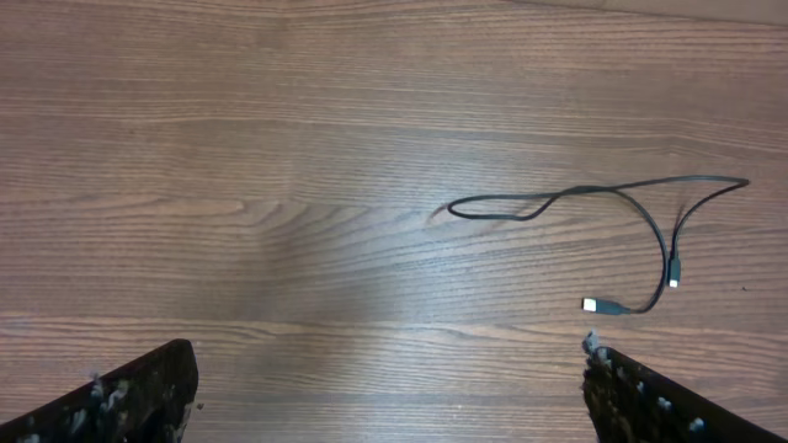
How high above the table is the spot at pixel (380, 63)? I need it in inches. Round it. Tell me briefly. Its height is 0 inches.
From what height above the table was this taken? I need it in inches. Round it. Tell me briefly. The camera is at 17 inches.
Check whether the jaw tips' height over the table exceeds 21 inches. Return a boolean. False
